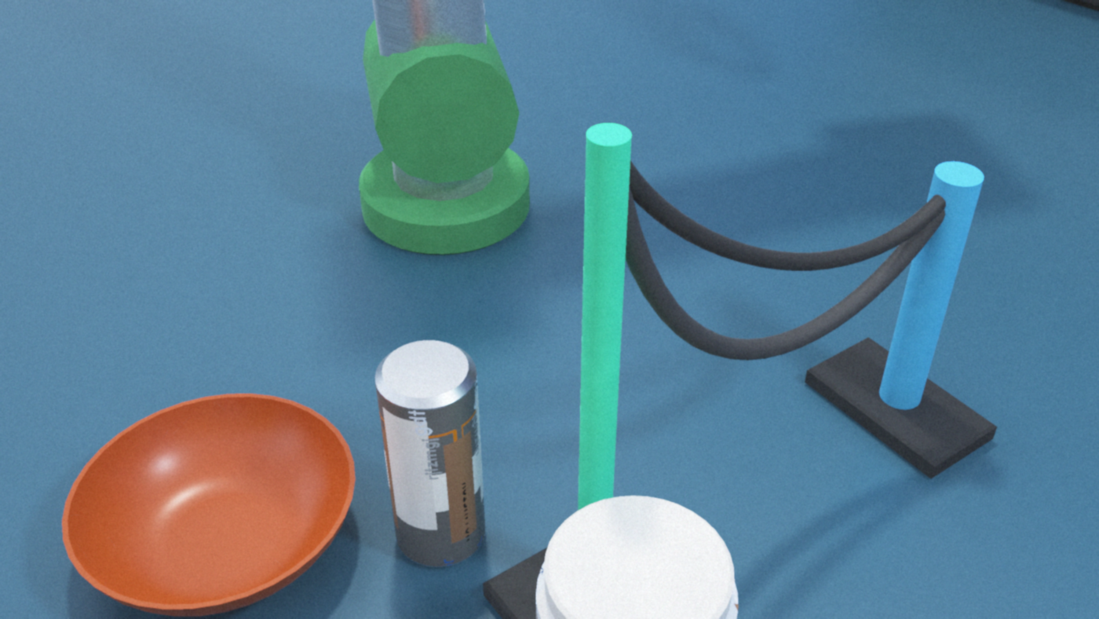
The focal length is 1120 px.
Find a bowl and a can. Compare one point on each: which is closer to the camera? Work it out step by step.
Bowl: at (209, 504), depth ≈ 68.0 cm
Can: at (432, 451), depth ≈ 58.4 cm
Depths: 58.4 < 68.0
Closer: can
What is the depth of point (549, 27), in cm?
121.7
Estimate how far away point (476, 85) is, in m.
0.811
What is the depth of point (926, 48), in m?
1.177
